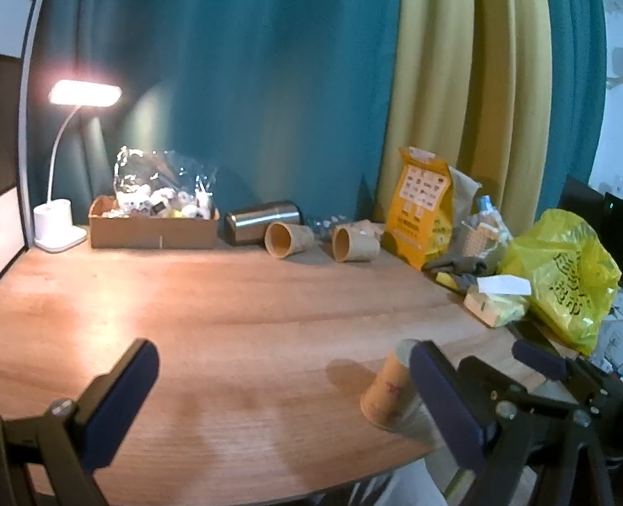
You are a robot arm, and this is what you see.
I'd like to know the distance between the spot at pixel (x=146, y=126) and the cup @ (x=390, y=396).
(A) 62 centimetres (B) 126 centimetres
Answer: A
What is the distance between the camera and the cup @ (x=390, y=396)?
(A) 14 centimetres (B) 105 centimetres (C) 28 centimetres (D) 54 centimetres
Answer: C
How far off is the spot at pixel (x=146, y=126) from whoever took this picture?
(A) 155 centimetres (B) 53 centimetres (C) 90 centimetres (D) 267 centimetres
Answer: B
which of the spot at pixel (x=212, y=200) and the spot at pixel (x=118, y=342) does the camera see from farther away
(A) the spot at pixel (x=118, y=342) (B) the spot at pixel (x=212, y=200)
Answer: B
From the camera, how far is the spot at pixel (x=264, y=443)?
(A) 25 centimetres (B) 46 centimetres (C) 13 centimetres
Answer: A
